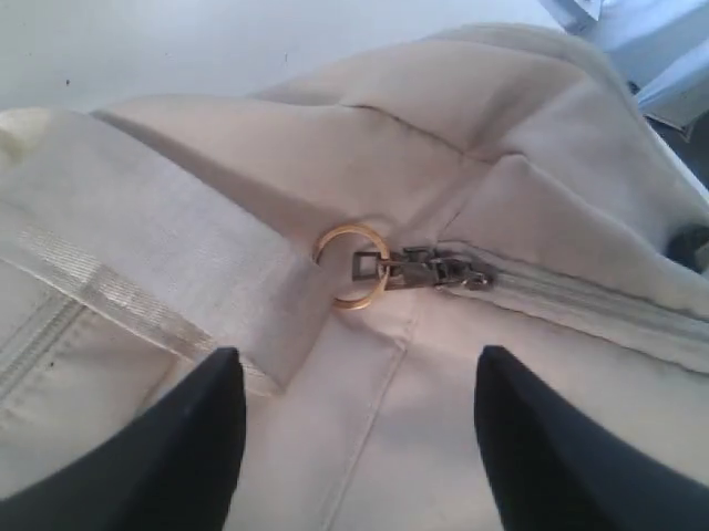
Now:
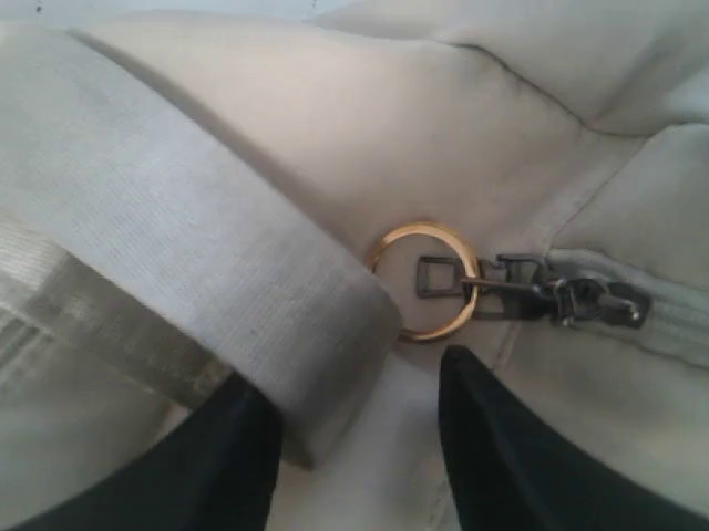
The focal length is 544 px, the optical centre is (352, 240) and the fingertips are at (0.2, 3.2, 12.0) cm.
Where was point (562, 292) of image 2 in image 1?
[438, 267]
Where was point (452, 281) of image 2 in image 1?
[375, 268]
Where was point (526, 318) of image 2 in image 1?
[418, 286]
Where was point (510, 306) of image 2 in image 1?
[409, 280]
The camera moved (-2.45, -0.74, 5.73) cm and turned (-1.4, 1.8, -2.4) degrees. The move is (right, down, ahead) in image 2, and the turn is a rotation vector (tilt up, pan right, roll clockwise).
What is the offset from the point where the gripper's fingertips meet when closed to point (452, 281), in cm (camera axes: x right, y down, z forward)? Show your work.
Match in image 1: (375, 268)
Lens distortion: small
With the camera's turn undone = (375, 268) rotated by (1.4, -1.8, 2.4) degrees = (357, 255)
Disparity in x = 357 - 452 = -95 px
Pixels from centre = 357 - 352 = 5 px
Depth = (focal length * move right - pixels from centre * move ahead) / disparity = (544 * (-2.45) - 5 * 5.73) / (-95) = (-1332.8 - 28.65) / (-95) = -1361.45 / (-95) = 14.3 cm
Right of the camera = (x - centre x) * depth / focal length = (452 - 352) * 14.3 / 544 = 2.6 cm
Down from the camera = (y - centre y) * depth / focal length = (281 - 240) * 14.3 / 544 = 1.1 cm
From the fingertips = (right, down, depth) - fingertips = (2.6, 1.1, 14.3) - (0.2, 3.2, 12.0) = (2.4, -2.1, 2.3) cm
Would closing now pinch that exact spot? no
